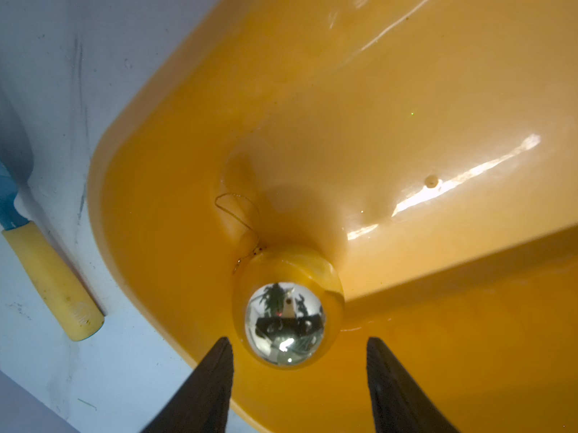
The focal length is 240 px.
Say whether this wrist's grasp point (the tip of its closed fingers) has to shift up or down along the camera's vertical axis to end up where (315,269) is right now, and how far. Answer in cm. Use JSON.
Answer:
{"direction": "up", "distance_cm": 2.5}

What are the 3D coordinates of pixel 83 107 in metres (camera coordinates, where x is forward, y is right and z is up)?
(0.146, -0.117, 0.058)

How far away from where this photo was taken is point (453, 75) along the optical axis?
0.09 m

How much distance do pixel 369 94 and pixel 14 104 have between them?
0.683 ft

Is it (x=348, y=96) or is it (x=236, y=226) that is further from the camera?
(x=236, y=226)

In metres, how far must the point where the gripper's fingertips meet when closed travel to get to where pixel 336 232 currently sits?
0.06

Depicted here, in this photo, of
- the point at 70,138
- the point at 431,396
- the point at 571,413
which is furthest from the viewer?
the point at 70,138

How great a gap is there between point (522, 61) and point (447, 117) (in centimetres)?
2.9

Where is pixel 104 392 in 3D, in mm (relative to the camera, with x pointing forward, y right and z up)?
(315, -225, -203)

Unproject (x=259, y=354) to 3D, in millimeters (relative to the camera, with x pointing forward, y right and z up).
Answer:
(116, -13, -61)

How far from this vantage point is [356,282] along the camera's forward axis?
0.15 metres

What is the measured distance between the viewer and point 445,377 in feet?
0.38

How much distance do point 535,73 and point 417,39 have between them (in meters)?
0.05

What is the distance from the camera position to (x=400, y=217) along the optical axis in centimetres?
12.5

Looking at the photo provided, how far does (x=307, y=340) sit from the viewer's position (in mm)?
111

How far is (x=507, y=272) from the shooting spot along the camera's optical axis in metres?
0.12

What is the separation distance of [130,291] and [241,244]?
6.3 centimetres

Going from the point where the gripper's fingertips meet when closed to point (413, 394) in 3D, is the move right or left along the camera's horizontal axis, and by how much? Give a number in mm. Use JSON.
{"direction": "right", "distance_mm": 29}

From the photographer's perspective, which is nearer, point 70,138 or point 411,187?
point 411,187

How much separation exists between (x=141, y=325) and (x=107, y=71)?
0.643 feet

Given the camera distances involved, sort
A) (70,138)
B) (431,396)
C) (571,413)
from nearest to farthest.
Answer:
(571,413) < (431,396) < (70,138)

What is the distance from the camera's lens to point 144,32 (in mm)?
119

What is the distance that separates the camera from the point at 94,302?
0.744 feet

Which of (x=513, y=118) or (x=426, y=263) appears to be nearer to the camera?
(x=513, y=118)

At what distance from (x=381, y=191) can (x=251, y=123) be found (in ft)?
0.24

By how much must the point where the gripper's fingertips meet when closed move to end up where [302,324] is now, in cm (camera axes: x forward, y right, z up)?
(1.5, 0.1, 0.3)

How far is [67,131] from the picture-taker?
6.14 inches
